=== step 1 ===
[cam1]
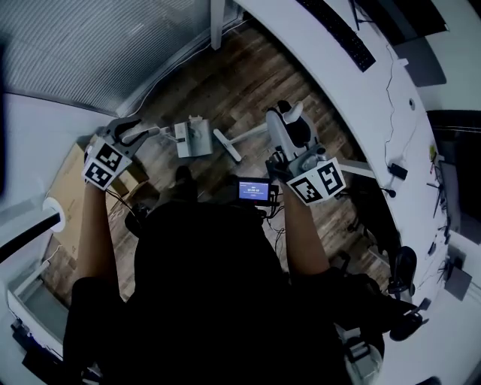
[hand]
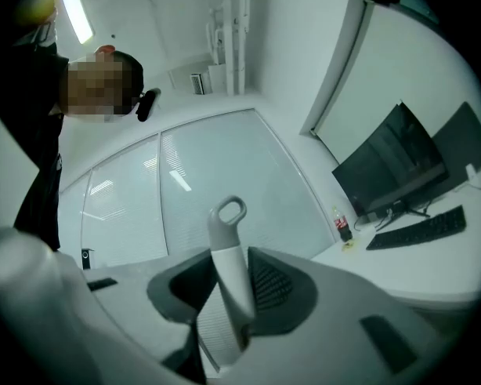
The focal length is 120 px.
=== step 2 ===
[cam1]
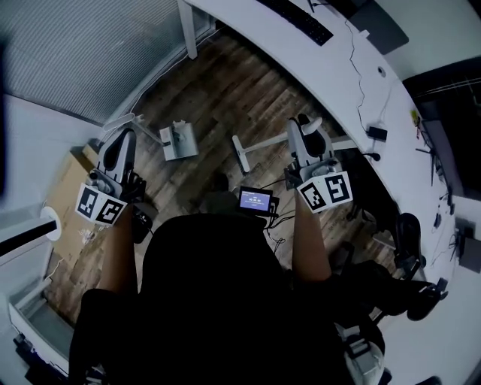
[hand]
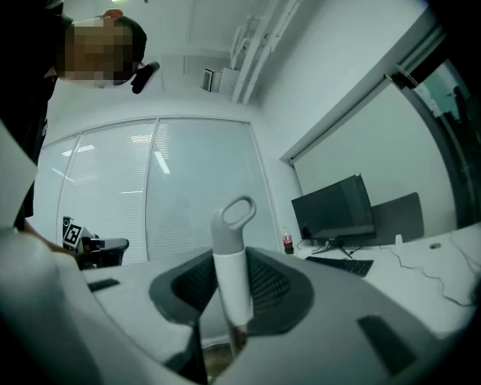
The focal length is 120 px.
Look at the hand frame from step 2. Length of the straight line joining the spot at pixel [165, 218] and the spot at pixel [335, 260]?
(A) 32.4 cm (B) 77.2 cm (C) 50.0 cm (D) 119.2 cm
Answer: D
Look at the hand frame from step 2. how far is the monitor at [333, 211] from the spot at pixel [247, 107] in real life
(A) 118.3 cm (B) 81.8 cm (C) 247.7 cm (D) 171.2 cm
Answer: D
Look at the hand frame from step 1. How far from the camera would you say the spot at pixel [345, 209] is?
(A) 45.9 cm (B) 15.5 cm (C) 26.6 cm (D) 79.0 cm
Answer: D
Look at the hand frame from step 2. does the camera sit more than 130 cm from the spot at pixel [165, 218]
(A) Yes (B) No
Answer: B
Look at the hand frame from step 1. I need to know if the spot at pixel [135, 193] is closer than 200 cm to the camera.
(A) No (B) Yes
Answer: B
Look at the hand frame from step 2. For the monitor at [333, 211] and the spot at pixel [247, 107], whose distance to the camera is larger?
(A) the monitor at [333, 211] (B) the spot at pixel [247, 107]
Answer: B
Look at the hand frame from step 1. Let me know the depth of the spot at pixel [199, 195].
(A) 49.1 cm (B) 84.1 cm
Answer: B
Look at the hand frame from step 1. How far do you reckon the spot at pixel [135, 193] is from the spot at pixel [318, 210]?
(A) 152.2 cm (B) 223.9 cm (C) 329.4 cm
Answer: A
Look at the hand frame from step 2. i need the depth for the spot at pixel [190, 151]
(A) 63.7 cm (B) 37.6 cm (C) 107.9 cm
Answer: C
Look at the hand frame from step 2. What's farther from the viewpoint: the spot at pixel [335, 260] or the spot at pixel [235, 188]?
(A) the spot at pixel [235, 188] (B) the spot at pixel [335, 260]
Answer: A
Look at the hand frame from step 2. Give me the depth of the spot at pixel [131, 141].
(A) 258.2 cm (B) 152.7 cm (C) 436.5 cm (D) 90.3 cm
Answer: D
